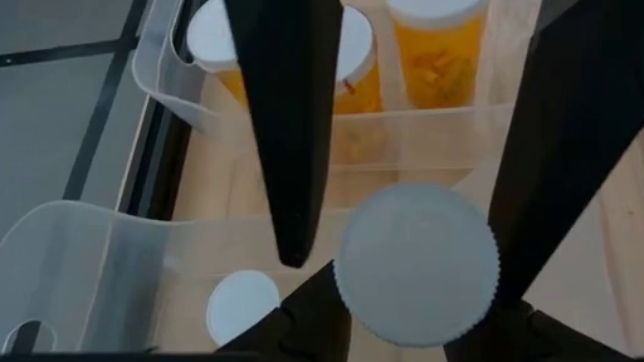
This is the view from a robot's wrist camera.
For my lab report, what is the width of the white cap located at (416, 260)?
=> Approximately 1.0 in
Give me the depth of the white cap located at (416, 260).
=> Approximately 2.6 in
